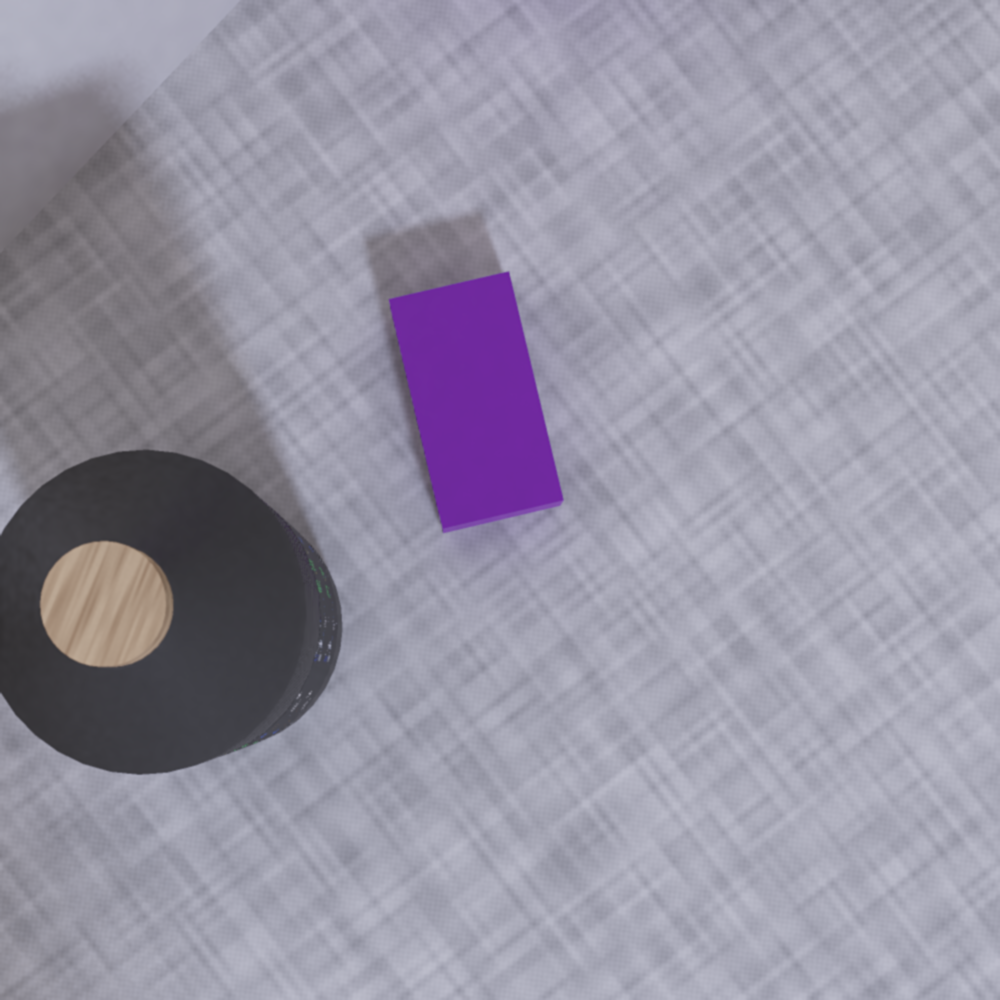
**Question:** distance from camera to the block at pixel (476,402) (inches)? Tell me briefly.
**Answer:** 35.2 inches.

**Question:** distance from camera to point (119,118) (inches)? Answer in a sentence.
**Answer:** Its depth is about 36.2 inches.

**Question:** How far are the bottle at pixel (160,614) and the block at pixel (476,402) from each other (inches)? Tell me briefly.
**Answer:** Roughly 11.9 inches in a straight line.

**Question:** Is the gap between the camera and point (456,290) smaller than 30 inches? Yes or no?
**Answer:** no

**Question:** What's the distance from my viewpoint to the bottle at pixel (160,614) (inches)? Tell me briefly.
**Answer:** 23.9 inches from the camera.

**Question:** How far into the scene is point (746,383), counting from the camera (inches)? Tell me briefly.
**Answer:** About 36.5 inches.

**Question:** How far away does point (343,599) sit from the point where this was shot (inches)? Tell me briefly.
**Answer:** Roughly 36.2 inches from the viewpoint.

